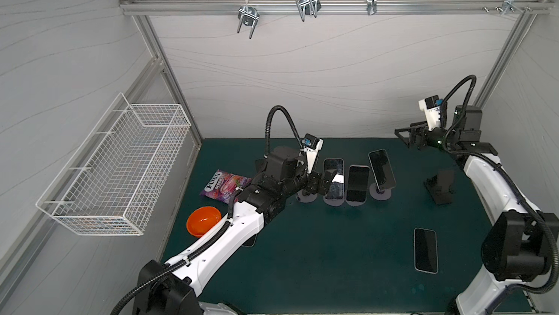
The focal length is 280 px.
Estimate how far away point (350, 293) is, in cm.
82.8
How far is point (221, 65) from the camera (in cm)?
99.6
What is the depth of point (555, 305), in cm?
80.1
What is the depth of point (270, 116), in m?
0.567
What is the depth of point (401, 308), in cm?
80.6
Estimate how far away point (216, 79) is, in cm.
103.5
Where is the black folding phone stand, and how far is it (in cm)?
(266, 164), 59.1 cm
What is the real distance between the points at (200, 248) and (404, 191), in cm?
80.5
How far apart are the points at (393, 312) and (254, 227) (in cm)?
52.9
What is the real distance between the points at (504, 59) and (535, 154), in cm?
35.1
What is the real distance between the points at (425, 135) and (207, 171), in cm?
83.1
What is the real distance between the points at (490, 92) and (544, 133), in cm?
30.5
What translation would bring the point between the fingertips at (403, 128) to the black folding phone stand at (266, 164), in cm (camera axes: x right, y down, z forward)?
-37.8, 11.5, -27.9
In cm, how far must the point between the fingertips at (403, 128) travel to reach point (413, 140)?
9.6
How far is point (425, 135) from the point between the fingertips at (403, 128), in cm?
10.5
